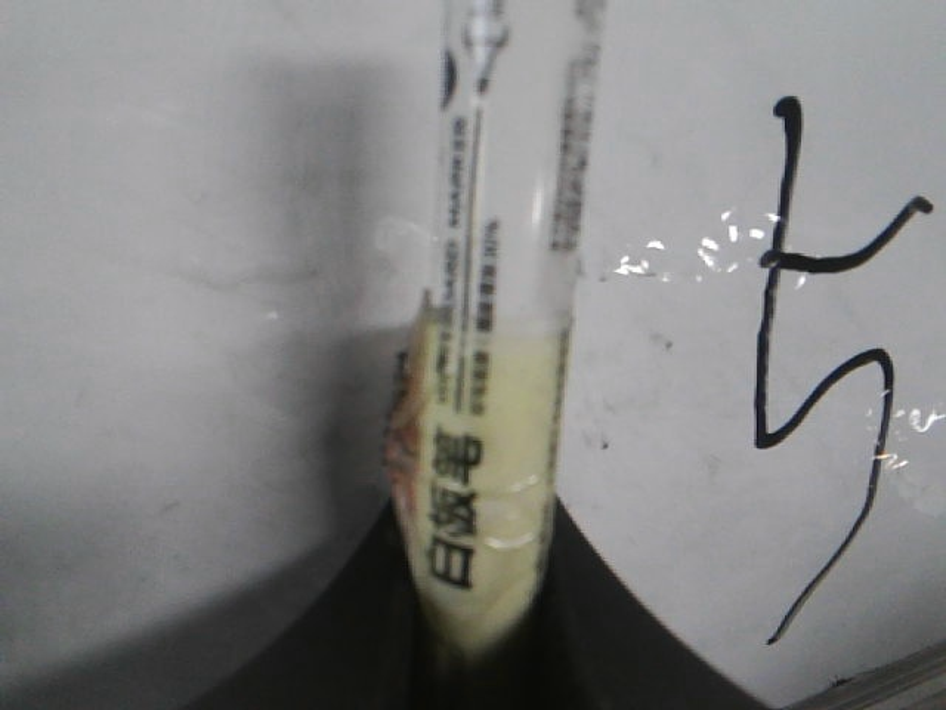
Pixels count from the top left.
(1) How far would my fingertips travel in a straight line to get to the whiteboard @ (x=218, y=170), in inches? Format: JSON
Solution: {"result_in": 2.6}
